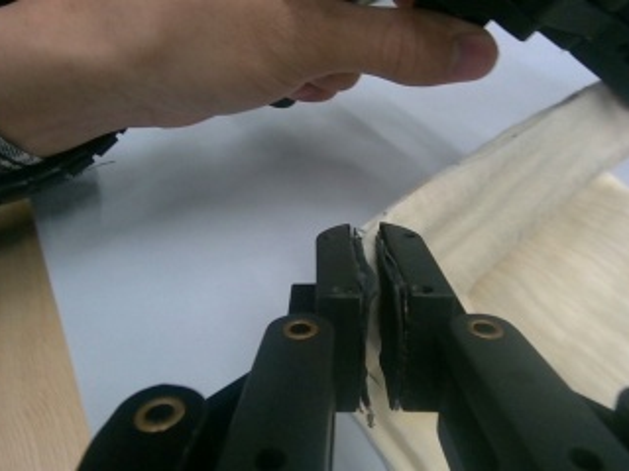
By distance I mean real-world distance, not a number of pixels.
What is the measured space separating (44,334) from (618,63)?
23.8 centimetres

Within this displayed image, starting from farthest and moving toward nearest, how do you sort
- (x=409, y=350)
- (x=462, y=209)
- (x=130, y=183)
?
(x=130, y=183) > (x=462, y=209) > (x=409, y=350)

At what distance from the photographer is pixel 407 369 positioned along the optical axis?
0.077 meters

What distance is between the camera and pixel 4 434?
0.163 metres

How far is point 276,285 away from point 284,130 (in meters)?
0.095

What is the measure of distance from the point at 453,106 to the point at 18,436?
245mm

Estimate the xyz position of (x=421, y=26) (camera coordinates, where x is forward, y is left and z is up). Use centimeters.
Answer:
(12.4, -3.2, 6.1)

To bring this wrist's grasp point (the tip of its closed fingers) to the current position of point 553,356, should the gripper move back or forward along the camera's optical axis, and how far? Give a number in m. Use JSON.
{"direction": "forward", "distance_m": 0.031}

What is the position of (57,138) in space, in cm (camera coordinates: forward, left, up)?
(16.8, 10.0, 3.8)

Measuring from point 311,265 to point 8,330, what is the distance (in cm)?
13.5

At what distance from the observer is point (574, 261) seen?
0.168 metres

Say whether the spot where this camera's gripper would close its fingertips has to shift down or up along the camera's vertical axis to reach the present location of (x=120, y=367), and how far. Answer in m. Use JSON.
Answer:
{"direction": "down", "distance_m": 0.042}

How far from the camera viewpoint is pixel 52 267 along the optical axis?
19.7 centimetres

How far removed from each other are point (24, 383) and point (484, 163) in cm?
19.2

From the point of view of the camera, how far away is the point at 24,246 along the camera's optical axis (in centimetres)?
21.3

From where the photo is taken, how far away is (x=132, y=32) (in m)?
0.137

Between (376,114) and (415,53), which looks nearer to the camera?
(415,53)

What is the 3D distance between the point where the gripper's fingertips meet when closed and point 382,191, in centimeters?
9.5

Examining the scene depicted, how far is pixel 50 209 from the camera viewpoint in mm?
218

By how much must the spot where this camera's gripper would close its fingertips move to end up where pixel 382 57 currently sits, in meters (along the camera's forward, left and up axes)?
(0.016, -0.008, 0.062)

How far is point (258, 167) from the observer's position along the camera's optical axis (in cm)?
21.9

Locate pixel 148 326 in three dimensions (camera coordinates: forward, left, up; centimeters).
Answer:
(17.4, 6.7, -3.7)

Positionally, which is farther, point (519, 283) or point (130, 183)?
point (130, 183)

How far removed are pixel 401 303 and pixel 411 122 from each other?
0.167 meters

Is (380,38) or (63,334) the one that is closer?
(380,38)

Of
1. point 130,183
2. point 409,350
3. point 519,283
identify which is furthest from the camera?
point 130,183

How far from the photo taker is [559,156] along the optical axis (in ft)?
0.414
